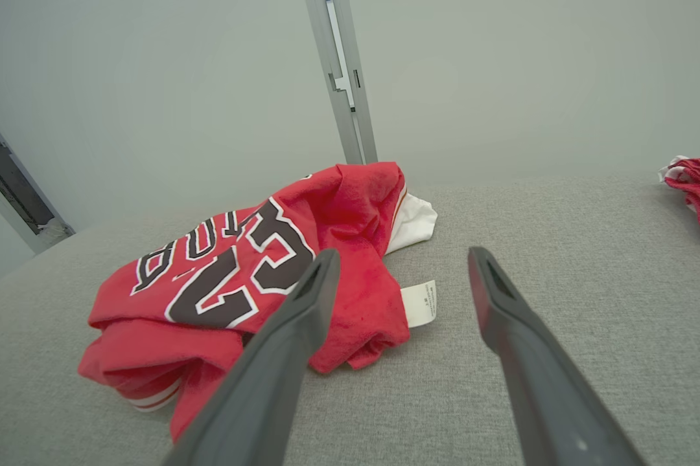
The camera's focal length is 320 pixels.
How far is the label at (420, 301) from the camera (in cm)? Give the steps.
Real size ≈ 2.6 cm
Endpoints: (417, 284), (425, 324)
Size in pixels = √((425 - 417)² + (324 - 284)²) = 41 px
Distance = focal length · real size / size in pixels = 320 · 2.6 / 41 = 20.3 cm
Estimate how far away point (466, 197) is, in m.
0.404
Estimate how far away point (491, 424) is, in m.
0.172
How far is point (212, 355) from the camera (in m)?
0.161
